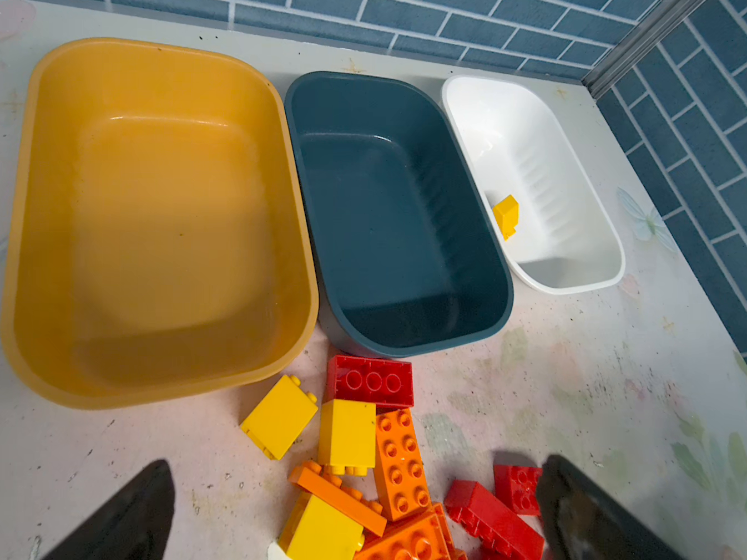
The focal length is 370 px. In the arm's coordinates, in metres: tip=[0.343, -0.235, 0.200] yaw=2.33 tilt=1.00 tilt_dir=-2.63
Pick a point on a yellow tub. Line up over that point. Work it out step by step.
Yellow tub: at (31, 217)
Spot straight below the gripper: (248, 471)
Gap right in the picture ≈ -0.145 m
Gap up in the picture ≈ 0.121 m
Picture right, in the arm's axes = (cos(yaw), sin(yaw)) = (cos(2.33), sin(2.33)) = (-0.688, 0.725)
Picture up, in the arm's axes = (-sin(yaw), cos(yaw)) = (-0.725, -0.688)
Move = gap right × picture right + gap up × picture up = -0.145 × (-0.688, 0.725) + 0.121 × (-0.725, -0.688) = (0.012, -0.188) m
Target = tip + move = (0.343, -0.235) + (0.012, -0.188) = (0.355, -0.423) m
Distance to move = √(0.012² + (-0.188)²) = 0.188 m
Lined up to begin with (within 0.02 m)? 0.188 ≥ 0.02, so no
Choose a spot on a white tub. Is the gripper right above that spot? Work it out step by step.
White tub: at (585, 217)
Spot straight below the gripper: (248, 471)
Gap right in the picture ≈ 0.323 m
Gap up in the picture ≈ 0.226 m
Picture right, in the arm's axes = (cos(yaw), sin(yaw)) = (cos(2.33), sin(2.33)) = (-0.688, 0.725)
Picture up, in the arm's axes = (-sin(yaw), cos(yaw)) = (-0.725, -0.688)
Move = gap right × picture right + gap up × picture up = 0.323 × (-0.688, 0.725) + 0.226 × (-0.725, -0.688) = (-0.386, 0.079) m
Target = tip + move = (0.343, -0.235) + (-0.386, 0.079) = (-0.043, -0.156) m
Distance to move = √((-0.386)² + 0.079²) = 0.394 m
Lined up (within 0.02 m)? 0.394 ≥ 0.02, so no
